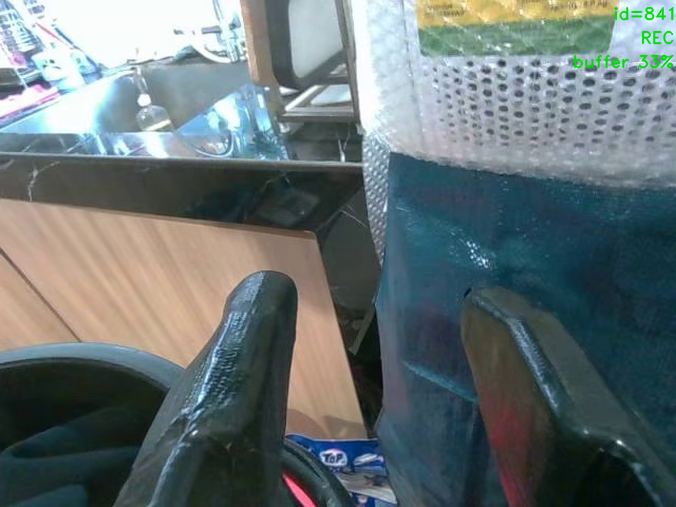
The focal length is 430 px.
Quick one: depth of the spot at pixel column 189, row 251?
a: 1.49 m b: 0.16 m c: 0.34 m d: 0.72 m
d
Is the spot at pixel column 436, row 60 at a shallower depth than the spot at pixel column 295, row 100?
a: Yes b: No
a
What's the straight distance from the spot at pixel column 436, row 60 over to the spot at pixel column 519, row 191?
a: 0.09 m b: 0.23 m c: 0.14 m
a
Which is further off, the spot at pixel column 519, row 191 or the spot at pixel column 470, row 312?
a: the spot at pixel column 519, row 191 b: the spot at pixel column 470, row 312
a
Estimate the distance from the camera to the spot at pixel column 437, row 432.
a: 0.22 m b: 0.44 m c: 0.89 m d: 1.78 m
b
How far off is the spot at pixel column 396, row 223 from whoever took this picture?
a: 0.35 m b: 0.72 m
a
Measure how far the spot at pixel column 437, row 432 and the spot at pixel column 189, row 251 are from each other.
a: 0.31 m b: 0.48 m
b
